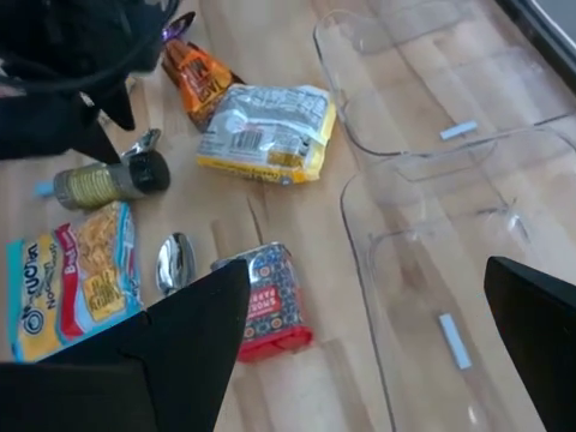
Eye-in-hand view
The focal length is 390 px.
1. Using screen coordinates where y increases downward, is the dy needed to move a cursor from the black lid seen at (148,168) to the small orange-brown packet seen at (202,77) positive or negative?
Negative.
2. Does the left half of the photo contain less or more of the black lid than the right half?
More.
